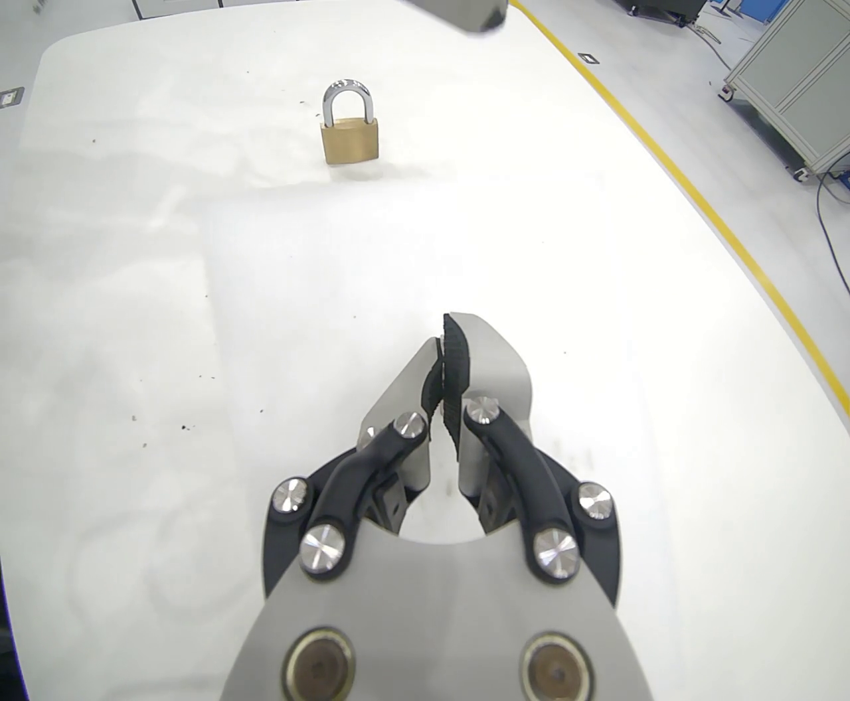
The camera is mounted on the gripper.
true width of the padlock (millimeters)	43
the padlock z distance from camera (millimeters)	253
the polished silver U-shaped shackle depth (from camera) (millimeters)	230
